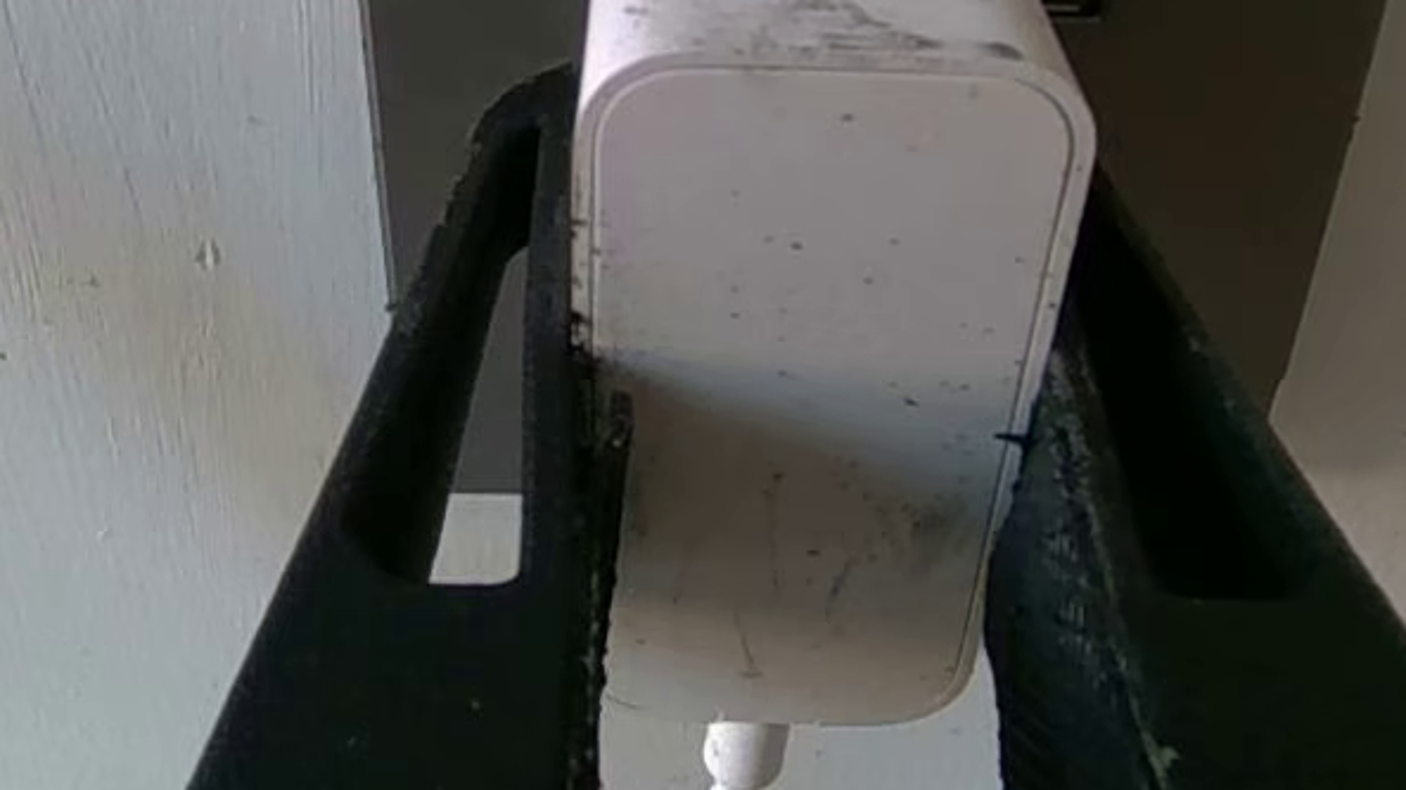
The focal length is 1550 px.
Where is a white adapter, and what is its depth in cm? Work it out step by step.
Position in the image: (831, 126)
Edge pixels: (575, 238), (1065, 261)
Apparent span = √((1065 - 575)² + (261 - 238)²) = 491 px
Physical span ≈ 3.0 cm
Depth = focal length · physical span / apparent span = 1550 · 3.0 / 491 = 9.5 cm
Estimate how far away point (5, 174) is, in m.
0.167
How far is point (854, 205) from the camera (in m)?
0.092
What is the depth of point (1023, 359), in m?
0.098
